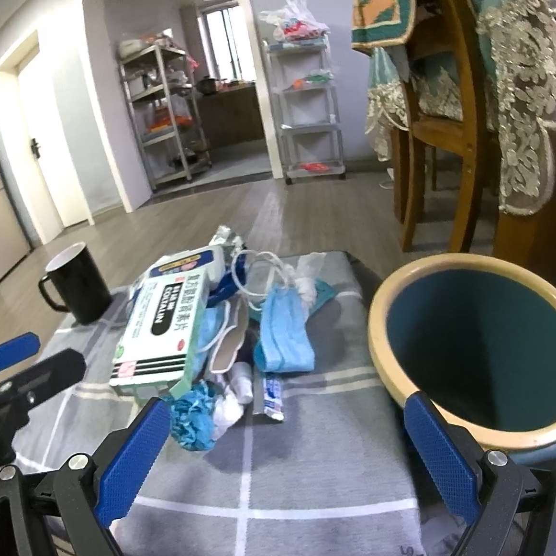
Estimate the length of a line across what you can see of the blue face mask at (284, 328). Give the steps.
Physical size ≈ 7.9 cm
Edge pixels: (284, 286), (284, 372)
Apparent size = 372 - 286 = 86 px
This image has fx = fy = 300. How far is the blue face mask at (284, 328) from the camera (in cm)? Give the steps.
Depth = focal length * physical size / apparent size = 300 * 7.9 / 86 = 27.6 cm
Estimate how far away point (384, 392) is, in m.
0.241
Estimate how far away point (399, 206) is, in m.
0.969
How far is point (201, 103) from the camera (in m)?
2.719
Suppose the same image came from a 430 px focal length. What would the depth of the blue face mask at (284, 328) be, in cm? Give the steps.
Depth = focal length * physical size / apparent size = 430 * 7.9 / 86 = 39.5 cm
